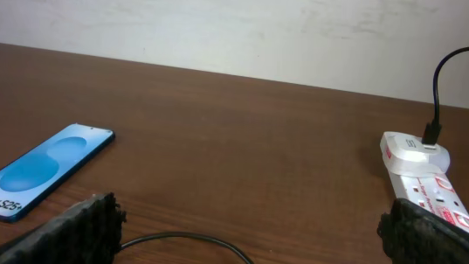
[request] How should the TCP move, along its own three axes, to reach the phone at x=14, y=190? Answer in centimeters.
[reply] The gripper should go 25.6 cm to the left, 13.4 cm down and 16.0 cm forward.
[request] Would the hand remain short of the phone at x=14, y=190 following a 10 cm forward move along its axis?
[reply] Yes.
